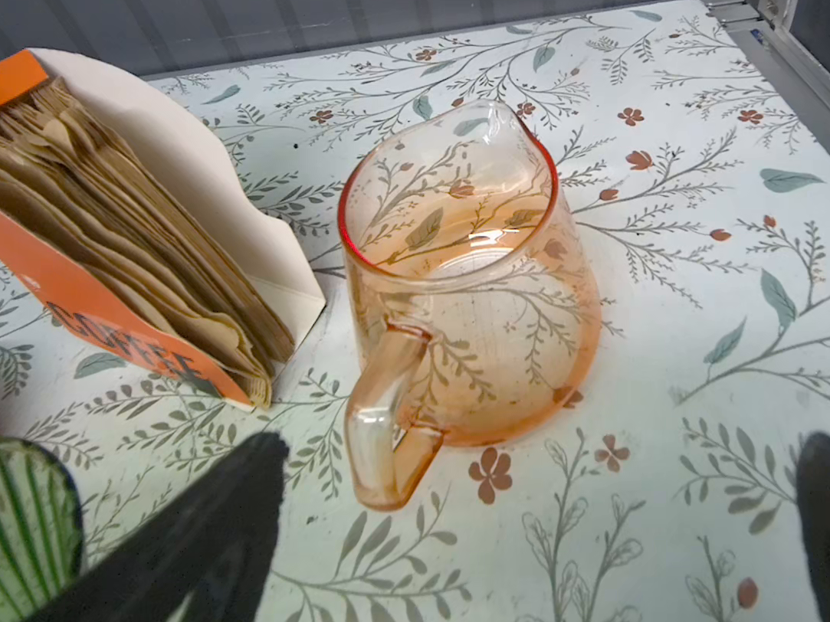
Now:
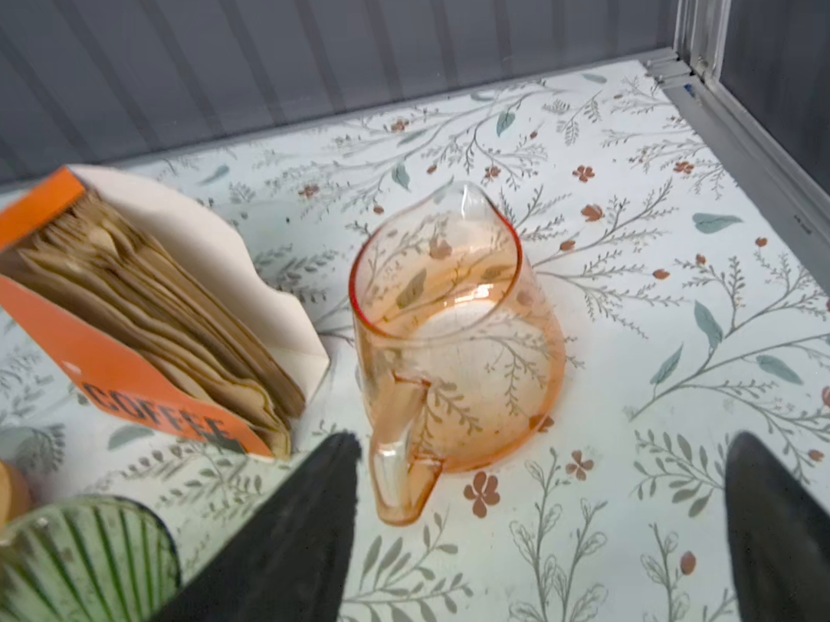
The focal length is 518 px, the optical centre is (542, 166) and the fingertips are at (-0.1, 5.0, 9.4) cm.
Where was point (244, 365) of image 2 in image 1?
[220, 296]
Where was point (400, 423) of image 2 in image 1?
[386, 383]
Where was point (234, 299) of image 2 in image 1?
[214, 219]
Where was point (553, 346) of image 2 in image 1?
[587, 308]
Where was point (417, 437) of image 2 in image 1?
[416, 400]
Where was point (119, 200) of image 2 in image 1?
[86, 92]
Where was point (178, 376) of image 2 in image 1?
[136, 300]
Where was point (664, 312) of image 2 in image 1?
[724, 280]
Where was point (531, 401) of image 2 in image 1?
[557, 370]
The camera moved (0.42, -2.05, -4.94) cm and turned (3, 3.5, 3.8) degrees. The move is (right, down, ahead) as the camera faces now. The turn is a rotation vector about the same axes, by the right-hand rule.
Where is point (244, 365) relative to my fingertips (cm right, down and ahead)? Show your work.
Same point in image 1: (220, 296)
Lens distortion: small
Without the rotation = (220, 296) rotated by (-3, -3.5, -3.8) degrees = (180, 355)
Shift in x = 180 - 244 = -64 px
Pixels from centre = 180 - 542 = -362 px
Depth = (focal length × move right - pixels from centre × move ahead) / shift = (518 × 0.42 - (-362) × (-4.94)) / (-64) = (217.56 - 1788.28) / (-64) = -1570.72 / (-64) = 24.5 cm
Right of the camera ≈ -14.1 cm
Down from the camera ≈ 8.8 cm
From the fingertips = (right, down, depth) - fingertips = (-14.1, 8.8, 24.5) - (-0.1, 5.0, 9.4) = (-14.0, 3.8, 15.1) cm
Is that point where the fingertips would close? no
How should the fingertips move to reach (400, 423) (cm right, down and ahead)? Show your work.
Same point in image 1: (386, 383)
Lens distortion: small
Without the rotation = (386, 383) rotated by (-3, -3.5, -3.8) degrees = (363, 432)
Shift in x = 363 - 400 = -37 px
Pixels from centre = 363 - 542 = -179 px
Depth = (focal length × move right - pixels from centre × move ahead) / shift = (518 × 0.42 - (-179) × (-4.94)) / (-37) = (217.56 - 884.26) / (-37) = -666.7 / (-37) = 18.0 cm
Right of the camera ≈ -4.9 cm
Down from the camera ≈ 8.4 cm
From the fingertips = (right, down, depth) - fingertips = (-4.9, 8.4, 18.0) - (-0.1, 5.0, 9.4) = (-4.8, 3.4, 8.6) cm
Is that point where the fingertips would close? no
